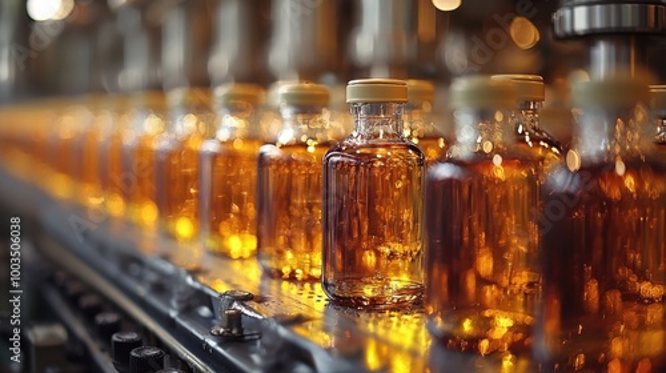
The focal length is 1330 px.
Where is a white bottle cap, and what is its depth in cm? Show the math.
Position in the image: (482, 93)
Endpoints: (450, 92), (516, 95)
Span in the image = √((516 − 450)² + (95 − 92)²) = 66 px
Actual span ≈ 2.9 cm
Depth = focal length × actual span ÷ span in the image = 1330 × 2.9 ÷ 66 = 58.4 cm
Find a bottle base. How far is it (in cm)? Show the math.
Position in the image: (484, 332)
Endpoints: (428, 329), (530, 335)
Span in the image = √((530 − 428)² + (335 − 329)²) = 102 px
Actual span ≈ 4.5 cm
Depth = focal length × actual span ÷ span in the image = 1330 × 4.5 ÷ 102 = 58.7 cm
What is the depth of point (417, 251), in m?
0.666
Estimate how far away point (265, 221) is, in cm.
75.6
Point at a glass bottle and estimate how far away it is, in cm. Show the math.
Position in the image: (484, 225)
Endpoints: (481, 353), (484, 76)
Span in the image = √((484 − 481)² + (353 − 76)²) = 277 px
Actual span ≈ 12.4 cm
Depth = focal length × actual span ÷ span in the image = 1330 × 12.4 ÷ 277 = 59.5 cm
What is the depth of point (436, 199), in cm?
59.9
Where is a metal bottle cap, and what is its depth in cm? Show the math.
Position in the image: (609, 93)
Endpoints: (572, 95), (648, 91)
Span in the image = √((648 − 572)² + (95 − 91)²) = 76 px
Actual span ≈ 3.1 cm
Depth = focal length × actual span ÷ span in the image = 1330 × 3.1 ÷ 76 = 54.2 cm
